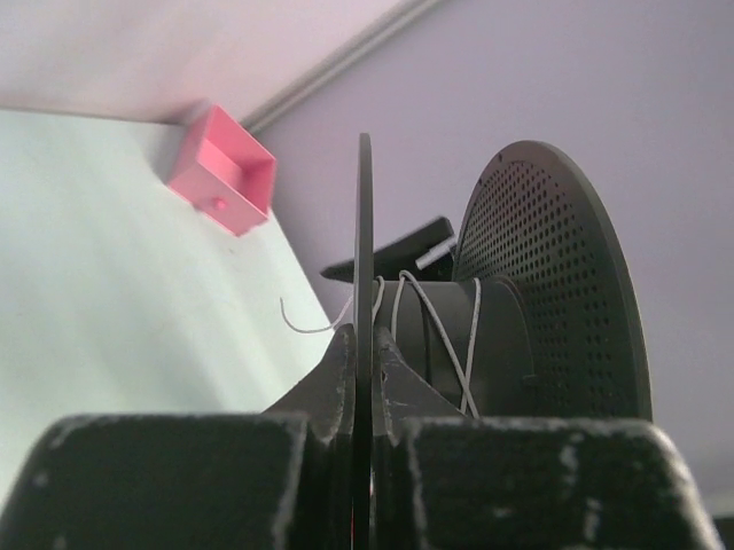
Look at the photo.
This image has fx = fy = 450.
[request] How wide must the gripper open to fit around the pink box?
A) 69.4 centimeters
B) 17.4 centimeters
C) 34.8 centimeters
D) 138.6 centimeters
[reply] B) 17.4 centimeters
